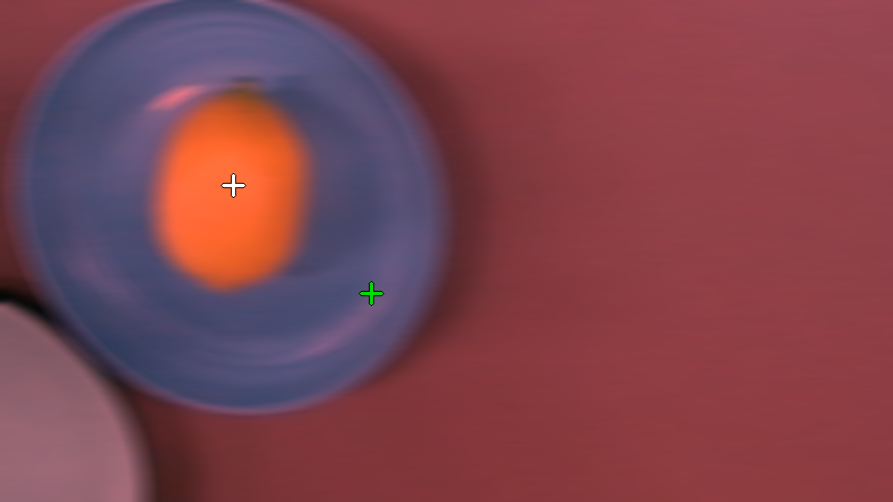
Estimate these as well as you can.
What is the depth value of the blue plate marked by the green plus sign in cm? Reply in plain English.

The depth at the blue plate marked by the green plus sign is 45.7 cm.

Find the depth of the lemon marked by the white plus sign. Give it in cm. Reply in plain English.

Along the camera's viewing axis, the lemon marked by the white plus sign is 40.2 cm out.

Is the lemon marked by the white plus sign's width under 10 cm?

yes

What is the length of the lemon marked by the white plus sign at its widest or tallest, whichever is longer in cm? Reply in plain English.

At its longest, the lemon marked by the white plus sign measures roughly 8.7 cm.

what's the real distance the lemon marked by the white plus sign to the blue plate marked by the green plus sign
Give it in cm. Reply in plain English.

The blue plate marked by the green plus sign lies at a distance from the lemon marked by the white plus sign of about 8.8 cm.

